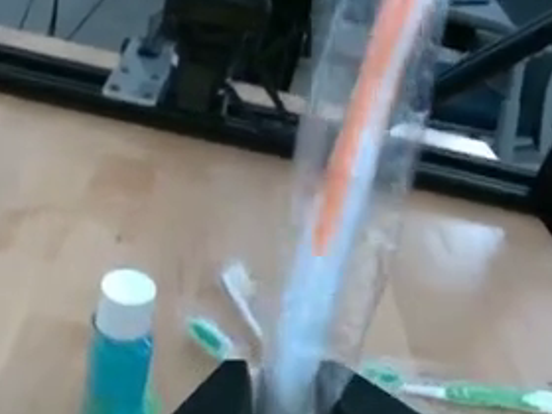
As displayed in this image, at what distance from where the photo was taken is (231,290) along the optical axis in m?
0.412

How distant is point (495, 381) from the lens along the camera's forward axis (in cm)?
40.8

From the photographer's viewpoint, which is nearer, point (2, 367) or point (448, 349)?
point (2, 367)

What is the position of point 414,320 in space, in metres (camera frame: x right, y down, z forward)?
(0.094, 0.078, 0.443)

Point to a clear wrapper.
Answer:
(365,89)

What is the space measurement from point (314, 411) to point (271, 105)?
58.4 cm

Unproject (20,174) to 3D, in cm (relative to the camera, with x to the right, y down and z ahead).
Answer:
(-19.1, -2.4, 46.7)

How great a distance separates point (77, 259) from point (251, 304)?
4.53 inches

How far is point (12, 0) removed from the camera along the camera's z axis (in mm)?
3464

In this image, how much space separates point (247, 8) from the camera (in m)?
0.553

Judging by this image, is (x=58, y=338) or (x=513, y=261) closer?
(x=58, y=338)

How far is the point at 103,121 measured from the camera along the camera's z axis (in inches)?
22.84

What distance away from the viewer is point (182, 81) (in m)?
0.601

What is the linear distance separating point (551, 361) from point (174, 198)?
0.295 metres

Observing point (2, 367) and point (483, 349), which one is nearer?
point (2, 367)

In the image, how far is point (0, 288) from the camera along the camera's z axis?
35.6 cm

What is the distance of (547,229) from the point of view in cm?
63.6

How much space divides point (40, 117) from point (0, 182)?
0.122 metres
